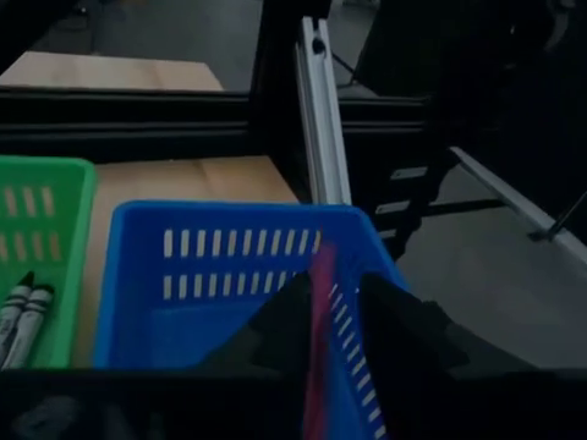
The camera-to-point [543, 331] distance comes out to 4 ft.
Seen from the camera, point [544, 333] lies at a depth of 4 ft.
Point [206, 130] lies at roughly 1 ft from the camera.
